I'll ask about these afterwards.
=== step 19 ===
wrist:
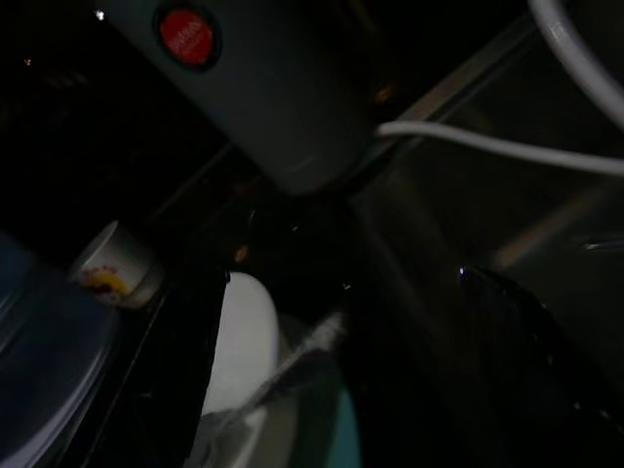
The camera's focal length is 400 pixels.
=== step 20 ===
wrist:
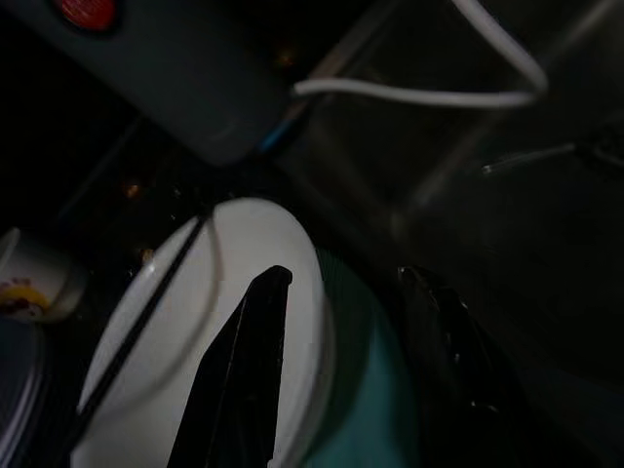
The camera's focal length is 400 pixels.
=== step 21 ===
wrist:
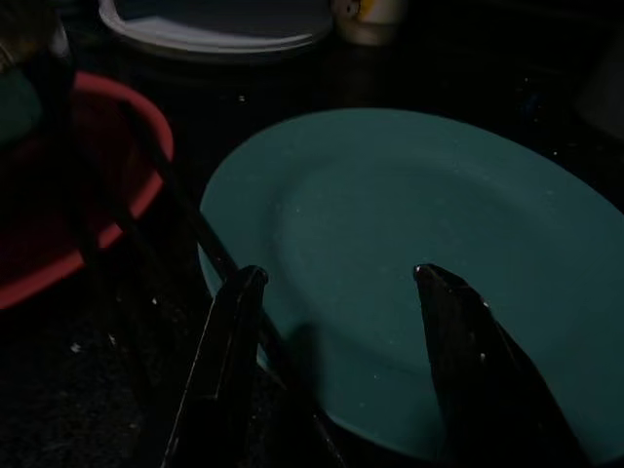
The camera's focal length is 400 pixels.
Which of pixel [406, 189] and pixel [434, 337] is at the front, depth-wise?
Pixel [434, 337].
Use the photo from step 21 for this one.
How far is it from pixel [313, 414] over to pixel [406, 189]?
143 mm.
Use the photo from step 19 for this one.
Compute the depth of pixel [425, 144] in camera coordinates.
350 mm.
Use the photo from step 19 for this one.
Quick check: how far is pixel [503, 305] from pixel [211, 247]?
366 mm.
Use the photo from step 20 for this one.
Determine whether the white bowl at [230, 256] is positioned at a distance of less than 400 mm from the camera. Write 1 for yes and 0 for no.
1
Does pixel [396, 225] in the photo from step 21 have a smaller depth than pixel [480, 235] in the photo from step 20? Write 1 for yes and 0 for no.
1
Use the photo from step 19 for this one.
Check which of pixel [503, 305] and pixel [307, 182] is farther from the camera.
Pixel [307, 182].
